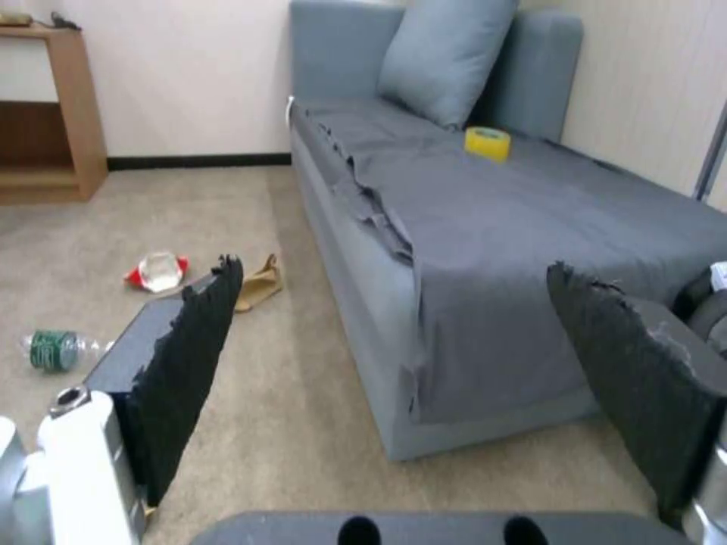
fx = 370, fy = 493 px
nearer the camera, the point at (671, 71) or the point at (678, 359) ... the point at (678, 359)
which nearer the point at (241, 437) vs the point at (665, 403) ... the point at (665, 403)
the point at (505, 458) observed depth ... 69.0 cm
